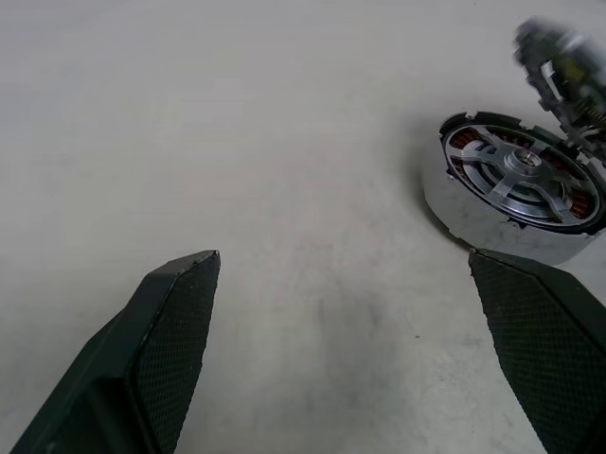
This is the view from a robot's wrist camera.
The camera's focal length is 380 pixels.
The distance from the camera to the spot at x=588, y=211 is 0.17 m.
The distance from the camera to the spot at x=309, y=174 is 0.19 m.
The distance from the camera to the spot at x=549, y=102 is 0.17 m.
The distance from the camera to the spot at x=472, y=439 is 0.12 m.
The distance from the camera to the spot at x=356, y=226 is 0.18 m.
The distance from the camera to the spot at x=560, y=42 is 0.16 m.
